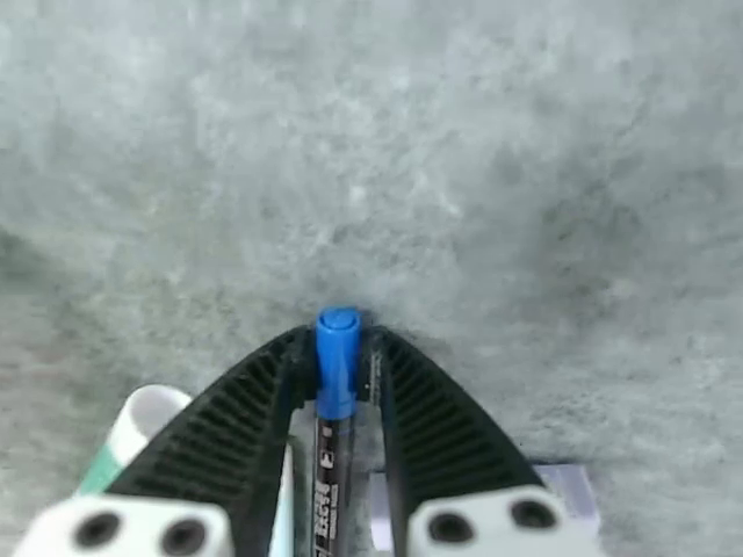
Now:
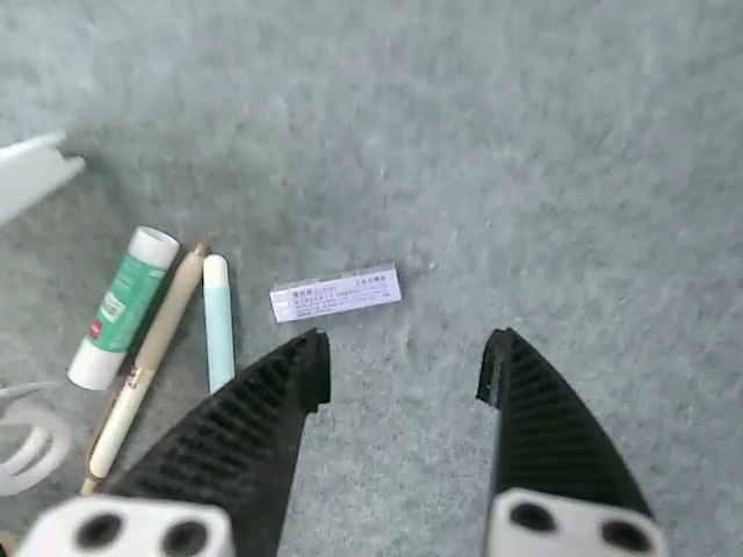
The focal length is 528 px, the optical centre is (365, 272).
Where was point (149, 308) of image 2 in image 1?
hidden
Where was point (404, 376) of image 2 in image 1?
out of view
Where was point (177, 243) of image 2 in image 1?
hidden
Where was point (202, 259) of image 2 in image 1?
hidden
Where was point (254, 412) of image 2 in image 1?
on the gripper
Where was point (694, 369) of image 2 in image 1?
out of view
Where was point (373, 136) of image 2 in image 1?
[621, 274]
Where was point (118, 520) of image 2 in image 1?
on the gripper
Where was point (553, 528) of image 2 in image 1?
on the gripper
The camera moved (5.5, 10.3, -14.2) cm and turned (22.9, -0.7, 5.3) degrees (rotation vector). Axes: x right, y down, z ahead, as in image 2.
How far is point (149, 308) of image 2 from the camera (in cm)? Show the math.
In image 1: hidden, so can't triangulate
Estimated depth ≈ 25.4 cm
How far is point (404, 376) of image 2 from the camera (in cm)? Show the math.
In image 1: out of view, so can't triangulate
Estimated depth ≈ 26.0 cm
